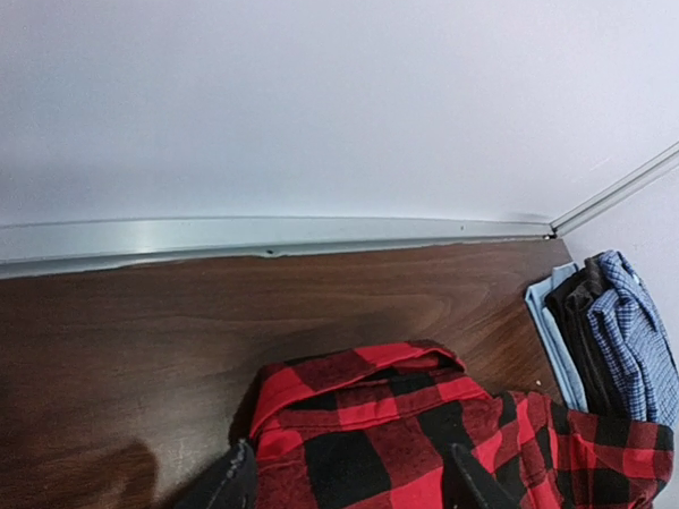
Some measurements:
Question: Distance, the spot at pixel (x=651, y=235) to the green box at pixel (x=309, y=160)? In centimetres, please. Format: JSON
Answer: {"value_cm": null}

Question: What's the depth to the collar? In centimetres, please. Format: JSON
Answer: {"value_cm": 18.8}

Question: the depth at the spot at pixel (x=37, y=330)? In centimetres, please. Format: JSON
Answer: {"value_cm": 12.8}

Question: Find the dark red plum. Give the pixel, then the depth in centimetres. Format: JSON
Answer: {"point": null, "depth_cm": null}

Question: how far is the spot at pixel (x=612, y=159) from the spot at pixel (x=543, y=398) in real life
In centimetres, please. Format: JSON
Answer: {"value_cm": 33.9}

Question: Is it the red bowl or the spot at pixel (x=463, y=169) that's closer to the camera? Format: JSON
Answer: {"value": null}

